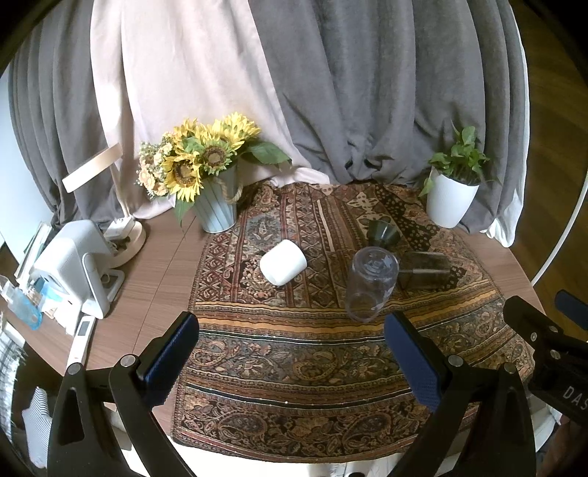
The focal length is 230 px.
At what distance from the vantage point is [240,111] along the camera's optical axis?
0.455 m

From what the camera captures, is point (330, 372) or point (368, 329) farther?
point (368, 329)

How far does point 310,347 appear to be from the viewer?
325 mm

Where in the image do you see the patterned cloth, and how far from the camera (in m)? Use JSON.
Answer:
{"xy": [294, 367], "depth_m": 0.303}

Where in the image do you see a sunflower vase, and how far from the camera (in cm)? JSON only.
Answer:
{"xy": [217, 202], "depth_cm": 47.7}

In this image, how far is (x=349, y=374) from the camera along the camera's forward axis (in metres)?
0.287

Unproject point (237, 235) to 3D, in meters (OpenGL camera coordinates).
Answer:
(-0.130, 0.033, -0.533)

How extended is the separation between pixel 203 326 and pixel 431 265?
0.423 meters

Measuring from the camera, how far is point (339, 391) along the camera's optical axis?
0.885 ft

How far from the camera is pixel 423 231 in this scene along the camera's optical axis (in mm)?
506

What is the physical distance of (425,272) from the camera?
349 millimetres

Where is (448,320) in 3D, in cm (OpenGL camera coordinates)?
(28.9, -13.2, -32.5)

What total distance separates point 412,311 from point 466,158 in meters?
0.357

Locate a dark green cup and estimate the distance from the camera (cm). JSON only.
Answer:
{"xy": [382, 232], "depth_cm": 43.5}

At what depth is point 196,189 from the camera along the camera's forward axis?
0.370m

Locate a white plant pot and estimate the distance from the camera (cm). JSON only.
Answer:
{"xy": [450, 202], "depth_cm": 45.1}

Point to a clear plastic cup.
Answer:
(370, 282)

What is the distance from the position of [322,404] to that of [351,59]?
2.104ft

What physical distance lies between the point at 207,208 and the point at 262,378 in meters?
0.373

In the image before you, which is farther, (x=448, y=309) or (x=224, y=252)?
(x=224, y=252)

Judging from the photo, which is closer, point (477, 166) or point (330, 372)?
point (330, 372)

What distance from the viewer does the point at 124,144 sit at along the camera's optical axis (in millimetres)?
483

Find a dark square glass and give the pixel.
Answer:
[426,269]
